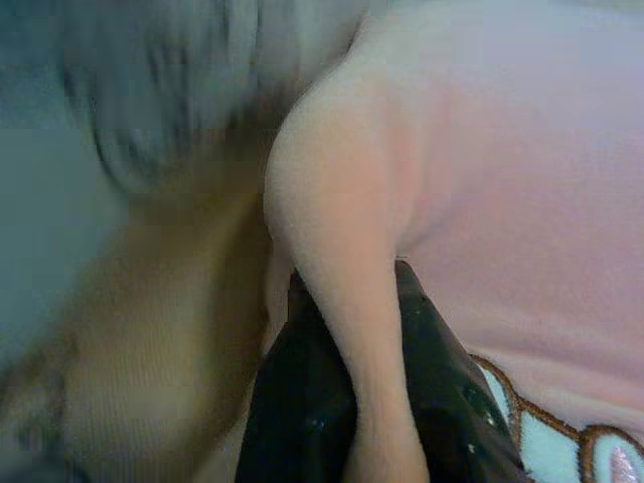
The range from the camera to the surface at (530, 229) is 0.100 m.
The depth of the surface at (587, 208) is 0.102 m.
Looking through the camera, the surface at (487, 297) is about 0.097 m away.
The nearer to the camera, of the surface at (481, 307) and the surface at (363, 237), is the surface at (363, 237).
The surface at (341, 361) lies at roughly 0.061 m from the camera.
The surface at (575, 421) lies at roughly 0.091 m from the camera.
